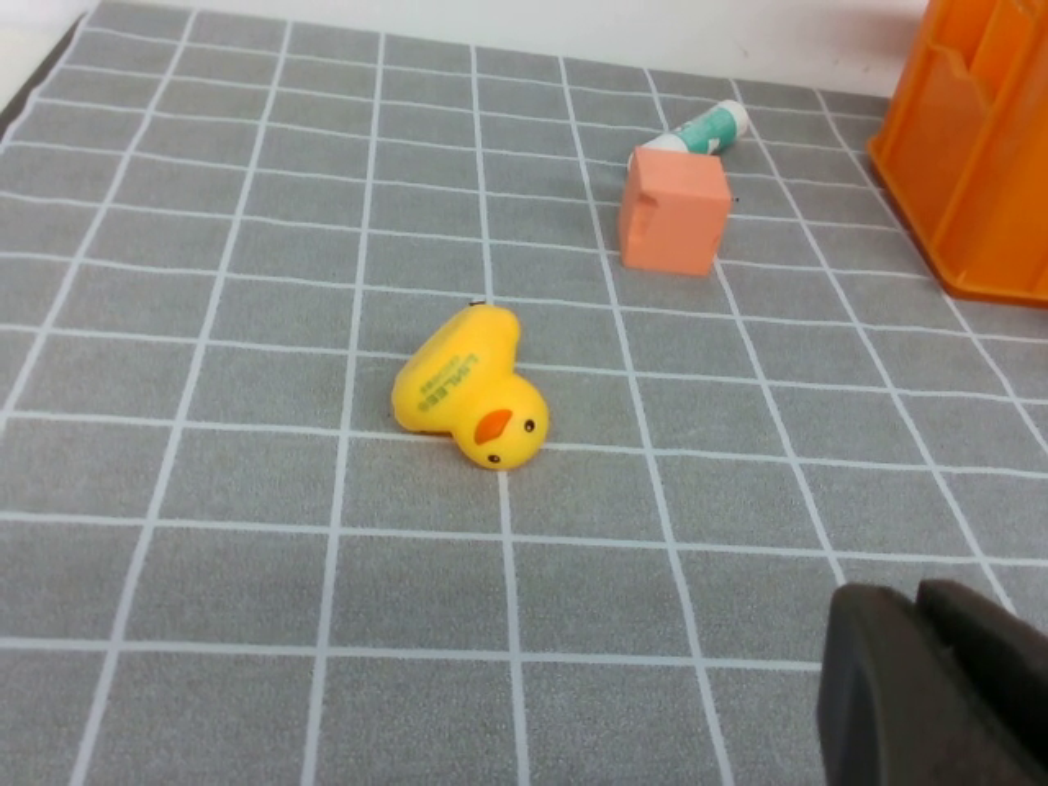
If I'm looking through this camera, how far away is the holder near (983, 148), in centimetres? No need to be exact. 40 centimetres
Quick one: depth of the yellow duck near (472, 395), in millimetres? 297 millimetres
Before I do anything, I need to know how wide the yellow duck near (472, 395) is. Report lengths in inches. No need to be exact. 2 inches
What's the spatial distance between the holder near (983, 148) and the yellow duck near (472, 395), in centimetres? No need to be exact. 25 centimetres
